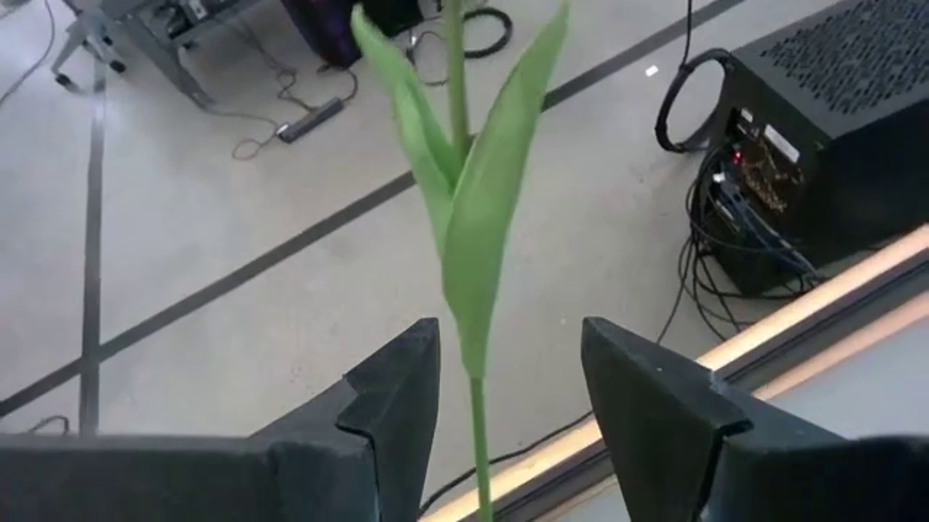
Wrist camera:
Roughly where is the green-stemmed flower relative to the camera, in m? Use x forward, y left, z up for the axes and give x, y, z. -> (0.116, 0.000, 0.023)
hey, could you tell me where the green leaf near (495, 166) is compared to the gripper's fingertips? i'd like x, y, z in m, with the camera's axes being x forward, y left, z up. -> (0.004, 0.004, 0.043)
